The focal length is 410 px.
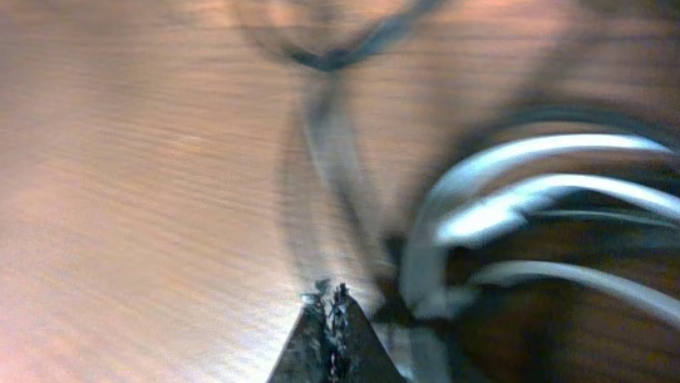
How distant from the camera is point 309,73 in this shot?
0.479 feet

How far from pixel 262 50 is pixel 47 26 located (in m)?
0.138

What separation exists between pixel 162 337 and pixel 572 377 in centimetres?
13.2

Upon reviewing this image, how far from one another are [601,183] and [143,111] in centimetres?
16.8

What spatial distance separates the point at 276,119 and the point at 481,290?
88 millimetres

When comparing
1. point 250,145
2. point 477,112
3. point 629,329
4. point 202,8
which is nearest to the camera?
point 629,329

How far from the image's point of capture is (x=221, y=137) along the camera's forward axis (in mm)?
154

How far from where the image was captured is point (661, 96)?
0.361 ft

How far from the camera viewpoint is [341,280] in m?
0.129

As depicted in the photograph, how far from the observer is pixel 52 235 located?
6.92 inches

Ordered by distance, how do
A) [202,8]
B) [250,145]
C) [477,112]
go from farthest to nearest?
[202,8] > [250,145] > [477,112]

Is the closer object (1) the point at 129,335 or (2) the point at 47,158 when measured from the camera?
(1) the point at 129,335

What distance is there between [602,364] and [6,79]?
0.286 meters

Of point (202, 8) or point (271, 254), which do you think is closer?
point (271, 254)

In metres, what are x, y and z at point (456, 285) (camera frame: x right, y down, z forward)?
(0.033, 0.027, 0.118)

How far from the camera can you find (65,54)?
0.195 m

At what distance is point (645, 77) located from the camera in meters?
0.112

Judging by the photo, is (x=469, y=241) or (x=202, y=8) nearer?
(x=469, y=241)

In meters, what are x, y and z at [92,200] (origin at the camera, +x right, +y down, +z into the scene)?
(-0.108, 0.004, 0.171)

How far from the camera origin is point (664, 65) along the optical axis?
0.364ft

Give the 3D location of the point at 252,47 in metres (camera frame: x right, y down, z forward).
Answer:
(-0.034, -0.056, 0.157)

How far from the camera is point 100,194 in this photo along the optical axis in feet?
0.558

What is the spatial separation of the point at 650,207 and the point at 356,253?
78mm
